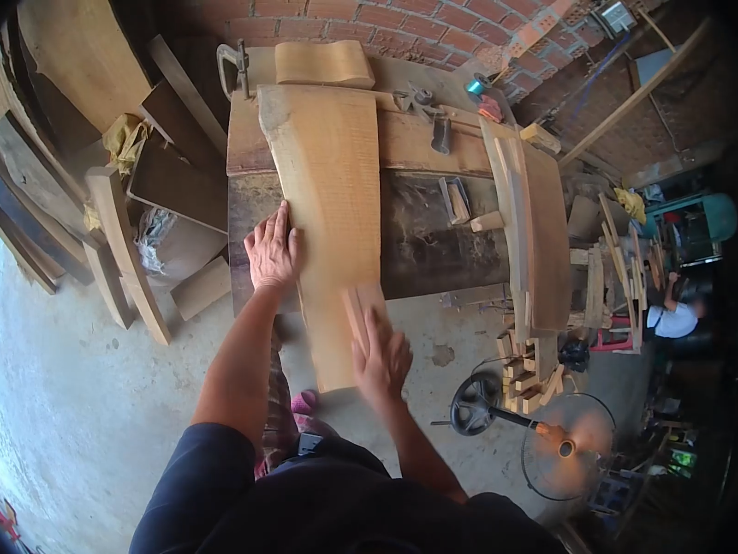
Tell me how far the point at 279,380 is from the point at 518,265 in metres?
0.726

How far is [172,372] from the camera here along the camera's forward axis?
973mm

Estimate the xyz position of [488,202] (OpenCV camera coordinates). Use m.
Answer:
(0.310, -0.191, 0.673)

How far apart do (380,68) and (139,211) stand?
0.803 m

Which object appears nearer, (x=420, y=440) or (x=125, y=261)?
(x=420, y=440)

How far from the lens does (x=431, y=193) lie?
61.9cm

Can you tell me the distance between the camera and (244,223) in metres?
0.477

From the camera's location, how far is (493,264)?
650 mm

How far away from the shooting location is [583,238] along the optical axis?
1519 millimetres

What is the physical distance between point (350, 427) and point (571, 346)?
1661 millimetres

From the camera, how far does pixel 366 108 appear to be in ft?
1.752

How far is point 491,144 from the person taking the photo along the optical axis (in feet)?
2.198

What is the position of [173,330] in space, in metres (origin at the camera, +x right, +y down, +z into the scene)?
(-0.830, 0.230, 0.984)

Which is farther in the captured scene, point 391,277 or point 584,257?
point 584,257

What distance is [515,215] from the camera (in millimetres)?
597

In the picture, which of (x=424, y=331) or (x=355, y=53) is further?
(x=424, y=331)

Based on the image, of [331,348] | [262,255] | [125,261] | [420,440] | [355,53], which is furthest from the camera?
[125,261]

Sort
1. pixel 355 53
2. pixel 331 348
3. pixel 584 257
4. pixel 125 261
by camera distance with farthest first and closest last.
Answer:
pixel 584 257 → pixel 125 261 → pixel 355 53 → pixel 331 348

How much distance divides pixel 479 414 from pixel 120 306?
1.782 meters

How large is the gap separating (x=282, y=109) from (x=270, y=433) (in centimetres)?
68.0

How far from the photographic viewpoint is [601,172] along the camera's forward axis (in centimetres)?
183.1

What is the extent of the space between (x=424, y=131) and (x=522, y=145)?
0.275m

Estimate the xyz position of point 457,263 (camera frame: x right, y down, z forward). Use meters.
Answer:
(0.198, -0.031, 0.616)
